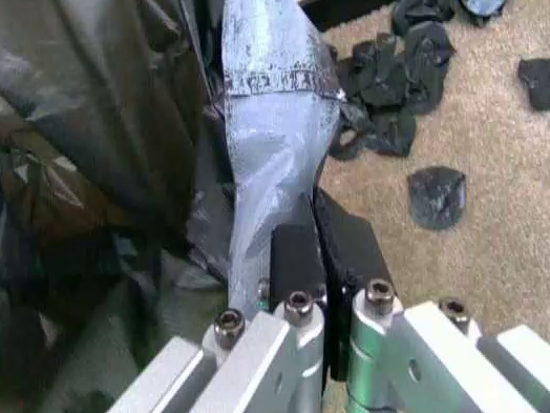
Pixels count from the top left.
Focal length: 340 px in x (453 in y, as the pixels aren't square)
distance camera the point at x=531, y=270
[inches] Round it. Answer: 13 inches
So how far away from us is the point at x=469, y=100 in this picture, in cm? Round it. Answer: 42 centimetres
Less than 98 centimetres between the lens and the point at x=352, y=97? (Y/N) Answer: Y
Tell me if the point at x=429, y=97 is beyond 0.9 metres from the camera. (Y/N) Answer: N
